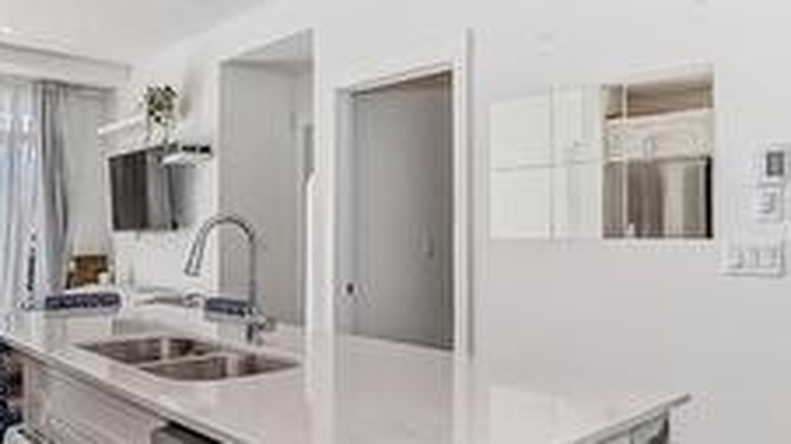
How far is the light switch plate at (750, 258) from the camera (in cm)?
231.6
